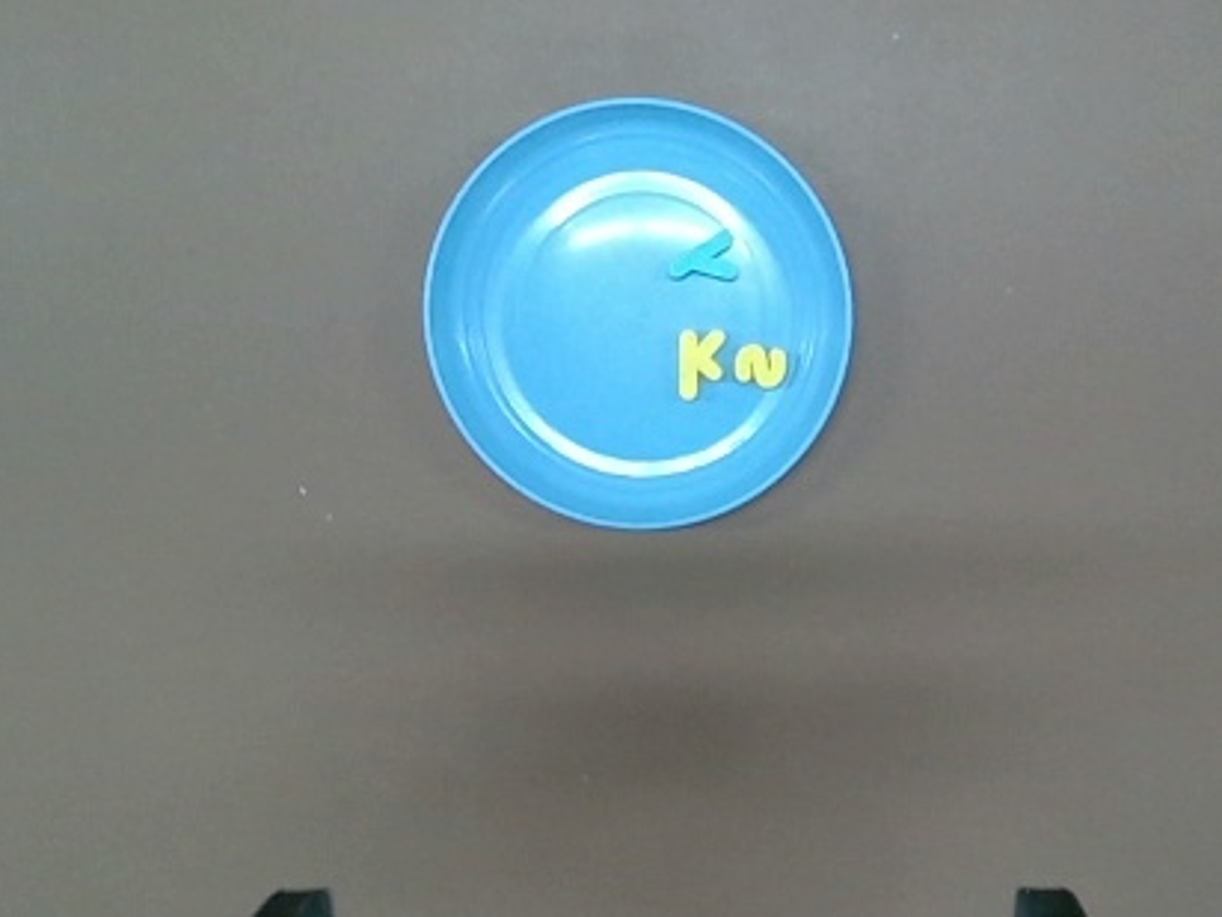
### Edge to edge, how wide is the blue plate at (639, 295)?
0.197 metres

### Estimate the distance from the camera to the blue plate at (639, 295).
0.546 metres

